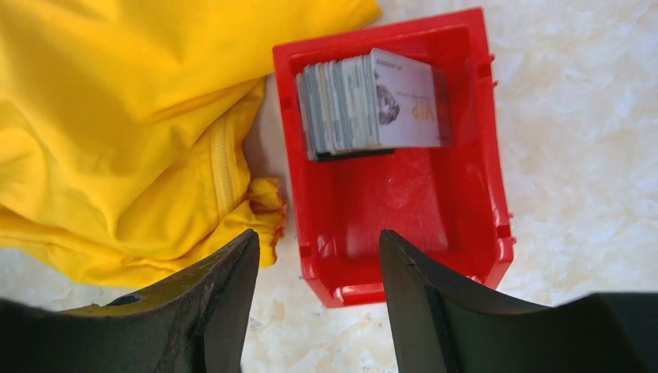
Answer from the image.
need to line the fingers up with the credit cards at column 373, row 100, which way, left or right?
right

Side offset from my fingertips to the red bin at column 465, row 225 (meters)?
right: 0.100 meters

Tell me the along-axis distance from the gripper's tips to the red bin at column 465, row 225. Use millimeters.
51 millimeters

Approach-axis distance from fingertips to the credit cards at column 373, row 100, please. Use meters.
0.085 meters

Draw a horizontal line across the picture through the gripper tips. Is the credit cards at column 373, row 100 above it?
yes

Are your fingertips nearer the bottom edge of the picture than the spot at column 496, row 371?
no

